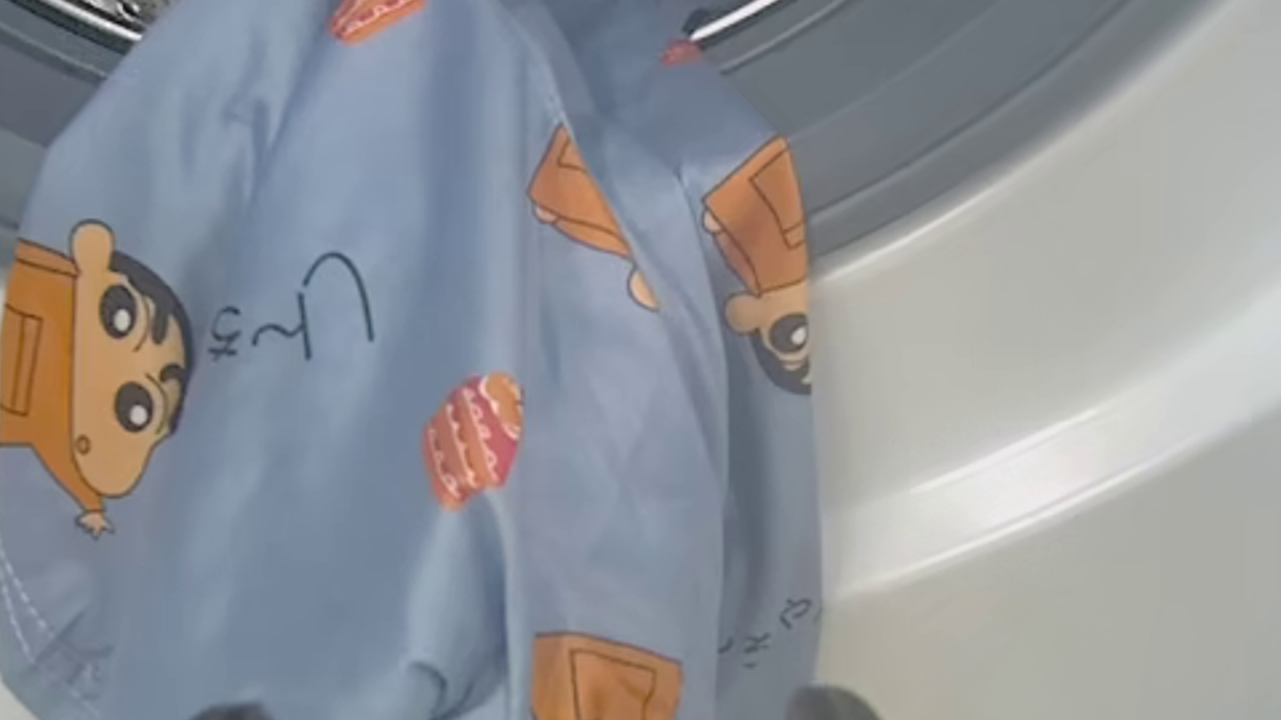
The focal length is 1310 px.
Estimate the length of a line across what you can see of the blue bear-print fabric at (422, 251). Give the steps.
Physical span ~ 13.9 cm
Opposite edges: (11, 268), (808, 236)
Span in the image = sqrt((808 - 11)**2 + (268 - 236)**2) = 798 px
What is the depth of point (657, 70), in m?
0.251
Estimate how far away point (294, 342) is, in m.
0.200
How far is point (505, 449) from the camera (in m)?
0.180
